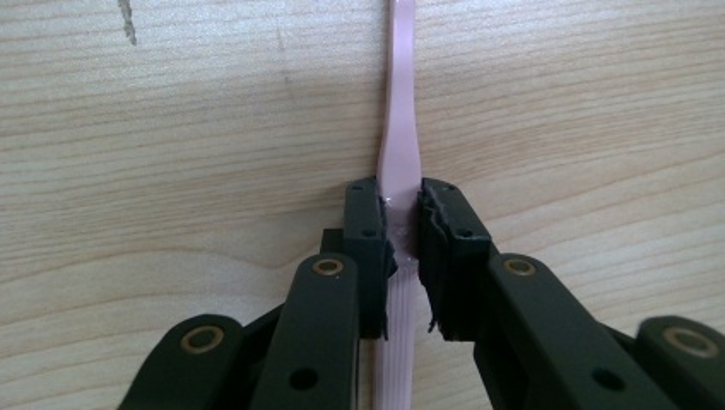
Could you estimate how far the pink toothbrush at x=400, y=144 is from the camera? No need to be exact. 99 mm
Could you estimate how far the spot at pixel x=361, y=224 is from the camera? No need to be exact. 78 mm
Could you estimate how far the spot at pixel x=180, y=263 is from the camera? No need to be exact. 105 mm
